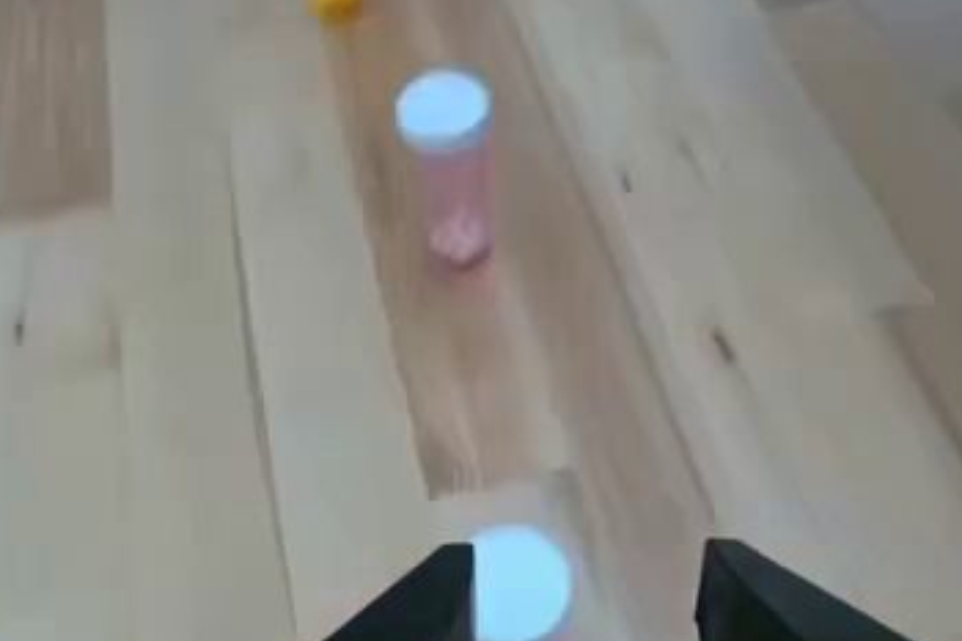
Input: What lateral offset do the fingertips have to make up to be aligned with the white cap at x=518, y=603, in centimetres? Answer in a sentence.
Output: I need to move sideways to line up with the white cap at x=518, y=603, and the move is 0.8cm left.
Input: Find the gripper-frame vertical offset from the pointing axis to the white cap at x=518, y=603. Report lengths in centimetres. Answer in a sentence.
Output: To bring the jaws onto the white cap at x=518, y=603 vertically in the wrist view, the gripper should travel 4.5cm down.
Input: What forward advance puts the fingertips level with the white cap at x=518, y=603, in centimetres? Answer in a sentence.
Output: Counting only the direction the gripper points, the white cap at x=518, y=603 is ahead of the jaw tips by 6.7cm.
